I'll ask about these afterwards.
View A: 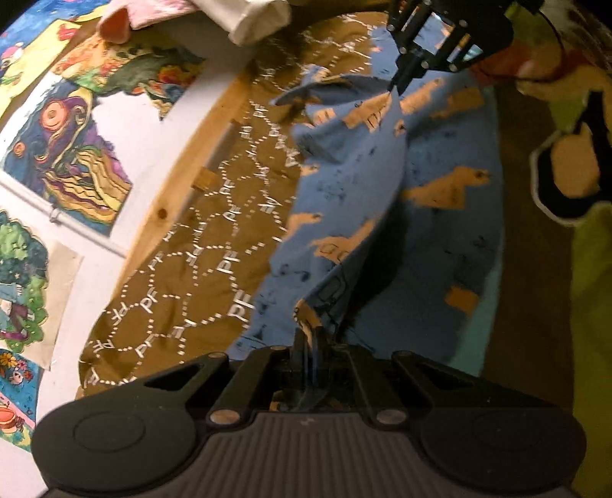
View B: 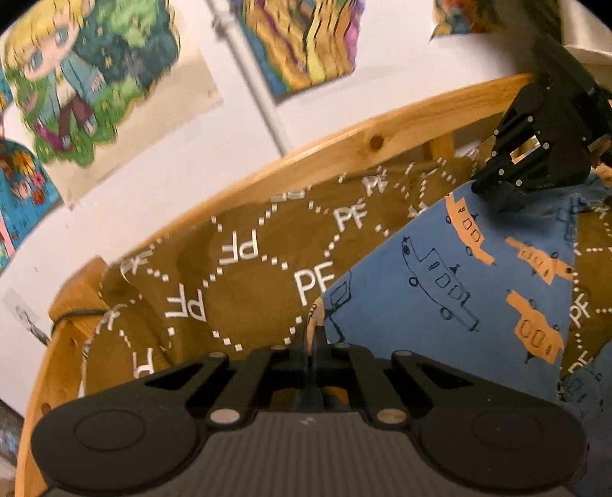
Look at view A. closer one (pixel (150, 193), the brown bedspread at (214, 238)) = the brown bedspread at (214, 238)
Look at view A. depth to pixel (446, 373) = 77 mm
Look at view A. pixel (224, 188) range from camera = 509 mm
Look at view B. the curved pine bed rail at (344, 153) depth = 337 mm
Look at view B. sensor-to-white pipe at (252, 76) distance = 315 mm
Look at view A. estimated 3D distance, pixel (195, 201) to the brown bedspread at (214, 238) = 168 mm
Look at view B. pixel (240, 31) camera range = 272 mm
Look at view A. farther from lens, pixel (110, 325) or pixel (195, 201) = pixel (195, 201)
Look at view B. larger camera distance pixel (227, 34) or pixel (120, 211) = pixel (120, 211)
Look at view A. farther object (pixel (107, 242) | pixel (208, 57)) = pixel (208, 57)
